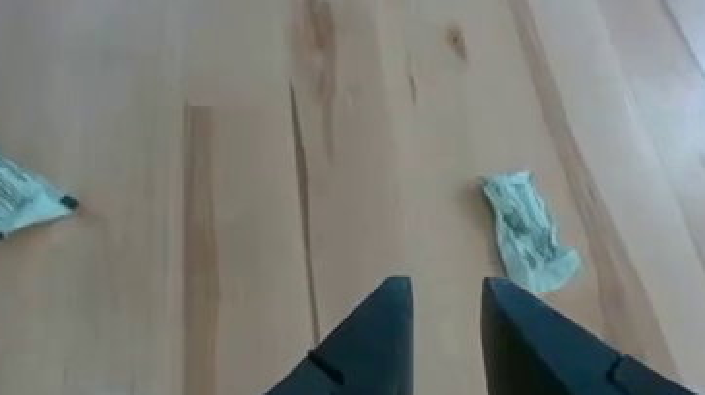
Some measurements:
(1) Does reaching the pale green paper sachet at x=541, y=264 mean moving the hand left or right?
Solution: Right
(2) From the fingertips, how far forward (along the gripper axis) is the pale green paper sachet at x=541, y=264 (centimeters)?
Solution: 13.3 centimeters
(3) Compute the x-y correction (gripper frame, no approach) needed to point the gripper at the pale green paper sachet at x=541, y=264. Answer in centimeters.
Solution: Right: 4.6 centimeters, then down: 5.6 centimeters
